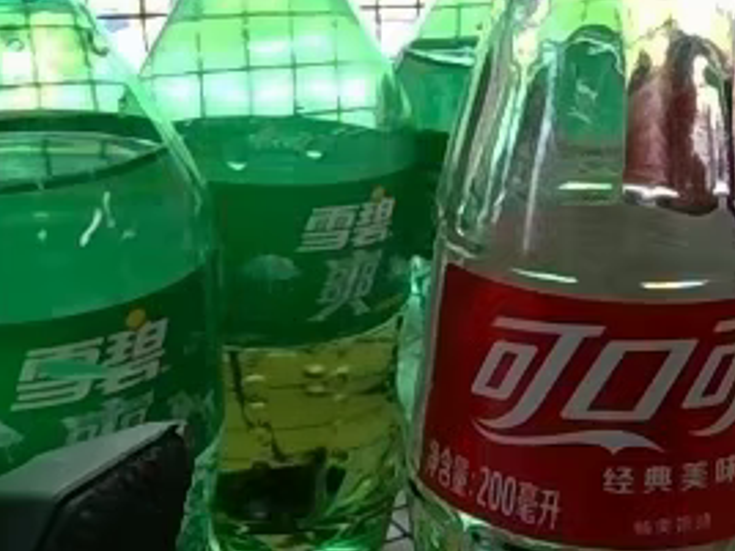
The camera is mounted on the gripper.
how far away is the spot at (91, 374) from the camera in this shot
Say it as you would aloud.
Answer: six inches
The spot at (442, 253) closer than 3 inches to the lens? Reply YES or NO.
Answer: NO
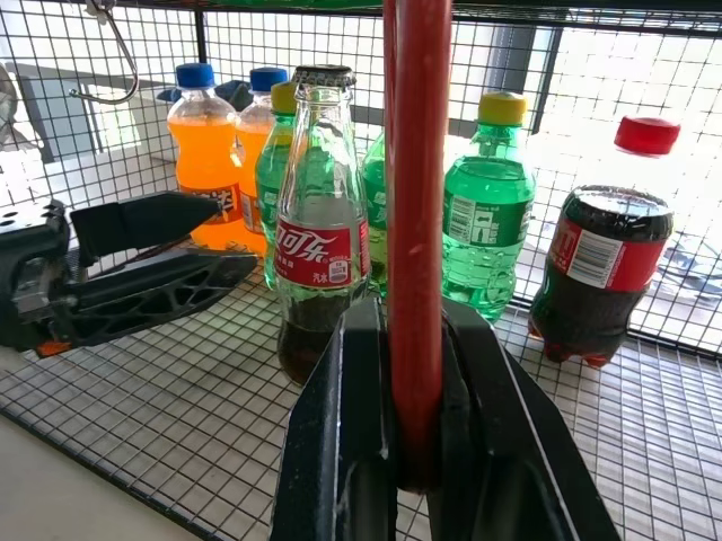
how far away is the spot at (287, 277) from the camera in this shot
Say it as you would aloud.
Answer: ten inches
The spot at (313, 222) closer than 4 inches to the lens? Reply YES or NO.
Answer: NO
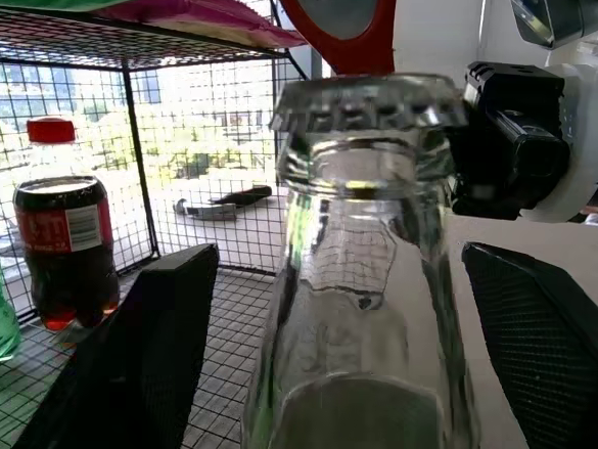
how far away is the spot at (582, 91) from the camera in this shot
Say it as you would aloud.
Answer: five inches
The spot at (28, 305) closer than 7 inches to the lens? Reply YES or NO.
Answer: NO
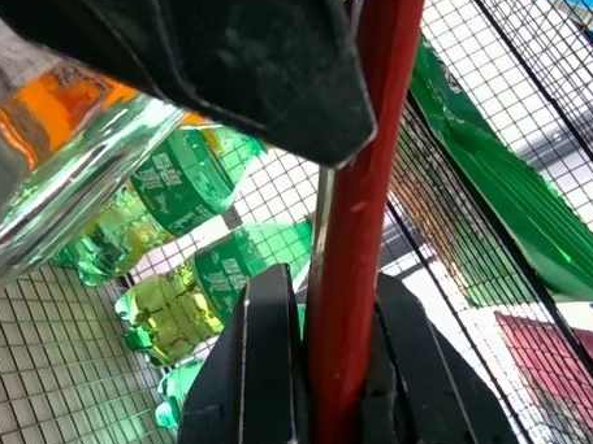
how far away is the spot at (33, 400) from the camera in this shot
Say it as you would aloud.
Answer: nine inches
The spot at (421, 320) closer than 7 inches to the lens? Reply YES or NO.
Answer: YES
